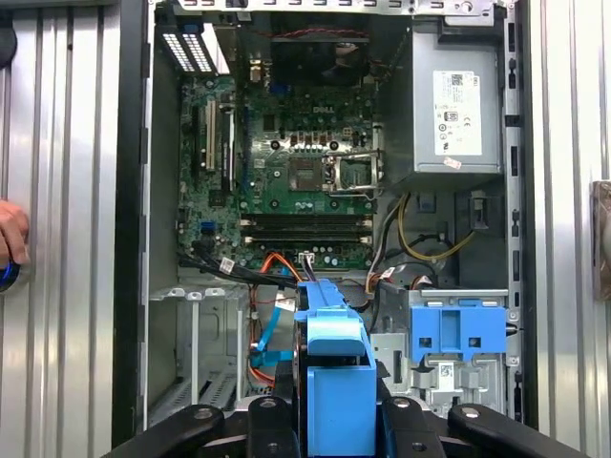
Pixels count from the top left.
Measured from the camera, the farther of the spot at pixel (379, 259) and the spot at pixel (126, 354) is the spot at pixel (379, 259).
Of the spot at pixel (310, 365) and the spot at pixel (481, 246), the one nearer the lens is the spot at pixel (310, 365).
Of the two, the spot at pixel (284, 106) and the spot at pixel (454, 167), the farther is the spot at pixel (284, 106).
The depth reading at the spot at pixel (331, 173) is 0.473 metres.
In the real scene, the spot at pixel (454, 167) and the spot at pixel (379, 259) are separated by 0.164 metres, point to point.
